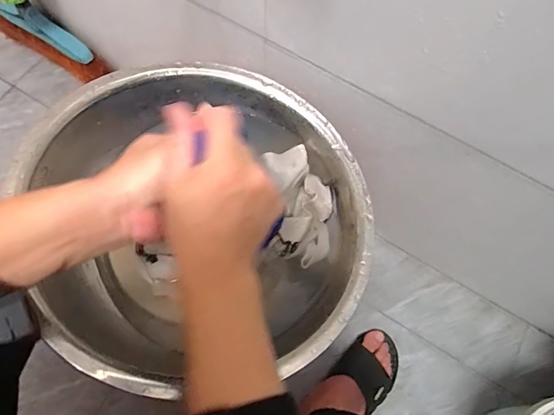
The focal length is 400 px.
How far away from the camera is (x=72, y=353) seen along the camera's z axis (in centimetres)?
34.7

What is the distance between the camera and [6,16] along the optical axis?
2.595 ft

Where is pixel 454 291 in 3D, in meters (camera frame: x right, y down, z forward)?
(0.344, 0.163, 0.776)

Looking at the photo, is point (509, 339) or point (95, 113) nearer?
point (95, 113)

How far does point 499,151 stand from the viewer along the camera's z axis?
447 millimetres

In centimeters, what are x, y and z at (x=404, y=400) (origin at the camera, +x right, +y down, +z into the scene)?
(22.5, 34.0, 70.9)

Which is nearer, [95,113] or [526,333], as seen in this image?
[95,113]

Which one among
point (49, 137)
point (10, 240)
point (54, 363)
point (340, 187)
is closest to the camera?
point (10, 240)

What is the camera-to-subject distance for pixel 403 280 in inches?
30.94

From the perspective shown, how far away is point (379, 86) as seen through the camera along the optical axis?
45.0 centimetres

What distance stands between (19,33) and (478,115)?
2.942 ft

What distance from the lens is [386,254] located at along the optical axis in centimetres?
79.4

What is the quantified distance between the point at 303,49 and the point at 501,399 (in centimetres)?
67.6

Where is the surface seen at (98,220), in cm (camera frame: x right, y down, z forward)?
(-12.9, 0.9, 28.9)

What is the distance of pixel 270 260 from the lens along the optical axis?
49.7cm

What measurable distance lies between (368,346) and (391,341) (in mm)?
52

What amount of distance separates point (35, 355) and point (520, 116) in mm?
827

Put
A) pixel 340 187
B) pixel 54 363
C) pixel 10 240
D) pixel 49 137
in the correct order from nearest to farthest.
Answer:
pixel 10 240, pixel 49 137, pixel 340 187, pixel 54 363

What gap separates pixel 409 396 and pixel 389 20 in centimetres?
62.6

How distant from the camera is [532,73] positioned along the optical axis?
1.213ft

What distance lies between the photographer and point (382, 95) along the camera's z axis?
1.517 ft

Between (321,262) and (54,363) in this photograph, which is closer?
(321,262)

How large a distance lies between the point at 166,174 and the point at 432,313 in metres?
0.65
